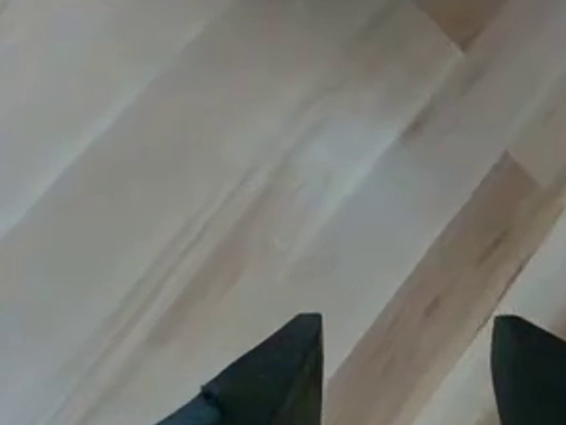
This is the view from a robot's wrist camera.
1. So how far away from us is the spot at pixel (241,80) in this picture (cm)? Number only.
26.4
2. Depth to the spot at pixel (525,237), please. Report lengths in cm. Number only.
28.6
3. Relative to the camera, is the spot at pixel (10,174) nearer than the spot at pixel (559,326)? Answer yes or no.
Yes
